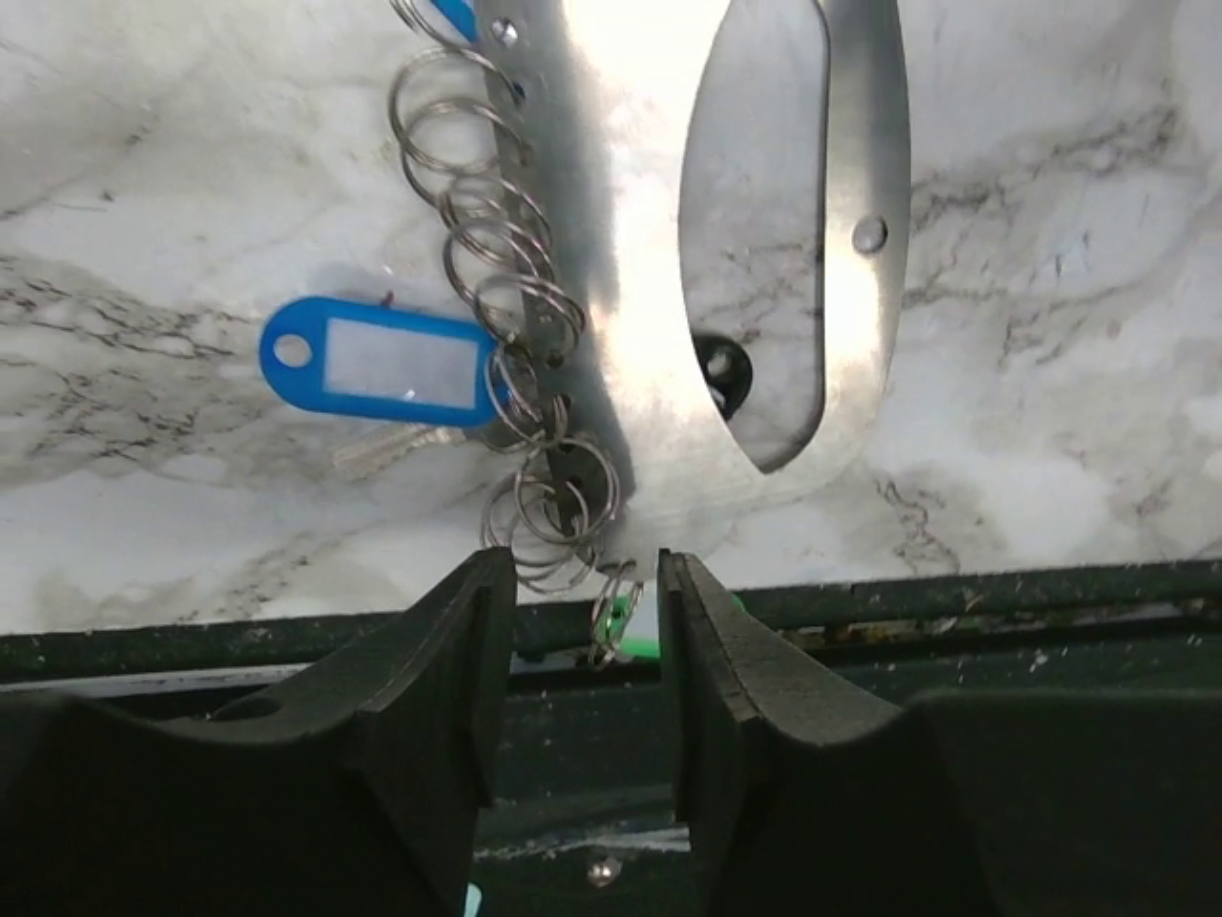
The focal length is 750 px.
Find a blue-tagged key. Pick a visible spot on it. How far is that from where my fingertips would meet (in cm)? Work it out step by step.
Where the fingertips would meet: pixel (583, 562), depth ≈ 14.9 cm
Blue-tagged key: pixel (346, 358), depth ≈ 14.4 cm
Ahead = object depth - fingertip depth = 14.4 - 14.9 = -0.5 cm
Right of the fingertips ≈ -4.5 cm
Down from the fingertips ≈ -4.0 cm
Total distance = √(ahead² + right² + down²) = √((-0.5)² + (-4.5)² + (-4.0)²) = 6.0 cm
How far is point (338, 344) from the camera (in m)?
0.143
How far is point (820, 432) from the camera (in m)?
0.181
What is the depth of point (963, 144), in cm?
15.3
